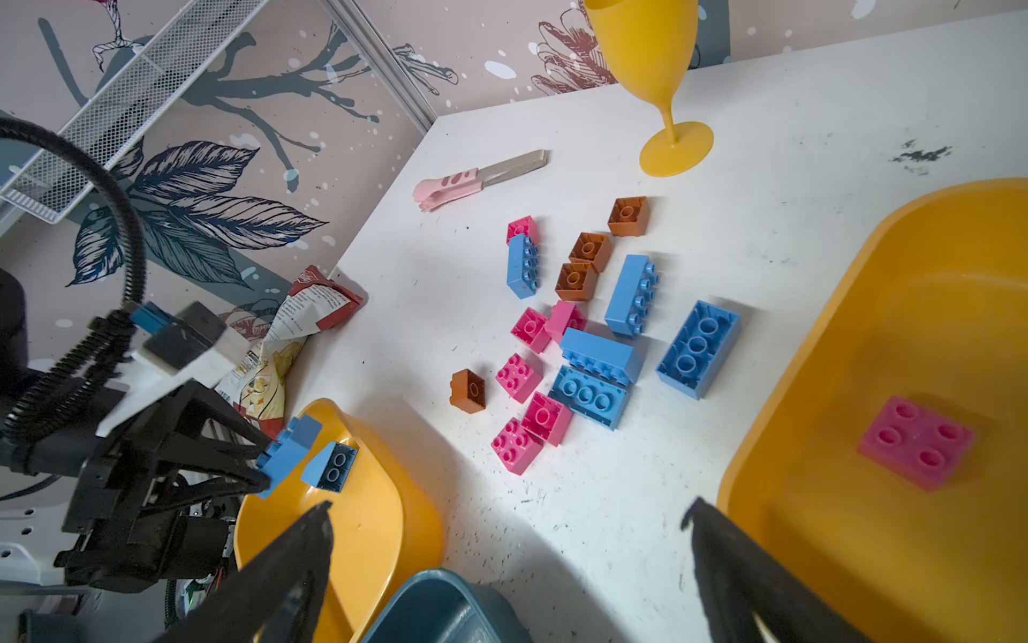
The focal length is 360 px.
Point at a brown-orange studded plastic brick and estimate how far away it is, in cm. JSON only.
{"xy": [466, 384], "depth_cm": 35.8}
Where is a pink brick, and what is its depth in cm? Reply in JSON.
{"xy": [912, 440], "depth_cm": 18.9}
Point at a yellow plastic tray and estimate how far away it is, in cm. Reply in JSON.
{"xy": [912, 559], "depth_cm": 18.3}
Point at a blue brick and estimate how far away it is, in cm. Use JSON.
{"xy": [704, 340], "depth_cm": 26.7}
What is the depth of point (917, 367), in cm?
21.4
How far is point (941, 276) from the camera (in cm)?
22.4
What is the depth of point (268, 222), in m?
0.696
